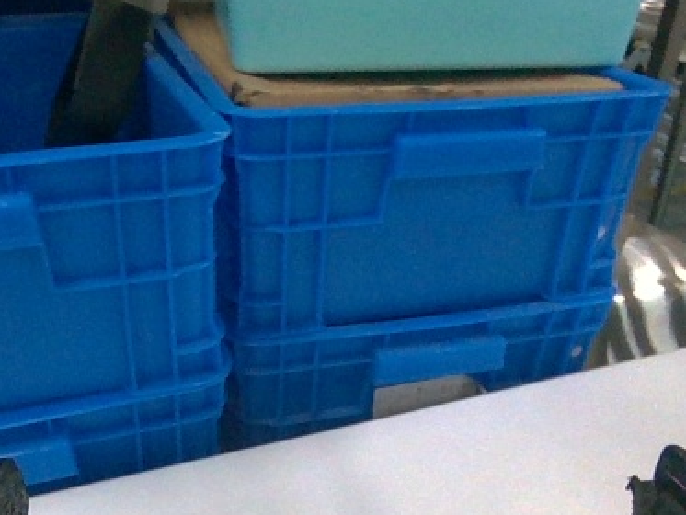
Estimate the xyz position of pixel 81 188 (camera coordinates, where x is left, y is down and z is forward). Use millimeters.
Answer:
(135, -36, 377)

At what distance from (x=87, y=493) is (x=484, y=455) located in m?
0.257

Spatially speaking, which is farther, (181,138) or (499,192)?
(499,192)

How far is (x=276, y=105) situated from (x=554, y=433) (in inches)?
11.44

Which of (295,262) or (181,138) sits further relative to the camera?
(295,262)

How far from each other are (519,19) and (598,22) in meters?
0.064

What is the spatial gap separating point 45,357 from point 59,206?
96 mm

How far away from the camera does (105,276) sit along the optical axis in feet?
1.332

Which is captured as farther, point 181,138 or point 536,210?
point 536,210

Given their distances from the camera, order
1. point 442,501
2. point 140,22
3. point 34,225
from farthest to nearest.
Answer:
1. point 140,22
2. point 442,501
3. point 34,225

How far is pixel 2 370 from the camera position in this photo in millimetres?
406

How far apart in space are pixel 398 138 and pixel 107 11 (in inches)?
10.42

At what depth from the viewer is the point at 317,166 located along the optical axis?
0.473 m

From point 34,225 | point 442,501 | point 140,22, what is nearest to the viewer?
point 34,225

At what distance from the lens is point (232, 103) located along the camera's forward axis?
0.480 metres

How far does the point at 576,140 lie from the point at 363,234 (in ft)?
0.528

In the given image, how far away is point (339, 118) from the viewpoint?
461mm

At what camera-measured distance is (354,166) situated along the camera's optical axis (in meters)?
0.481

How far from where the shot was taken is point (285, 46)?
1.732ft

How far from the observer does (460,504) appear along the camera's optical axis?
450 millimetres

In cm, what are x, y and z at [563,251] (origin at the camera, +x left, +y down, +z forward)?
(-16.4, -0.4, 57.5)

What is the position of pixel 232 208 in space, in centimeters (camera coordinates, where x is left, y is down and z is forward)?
(7.2, -3.1, 48.2)

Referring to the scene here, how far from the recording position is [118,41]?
1.874 feet
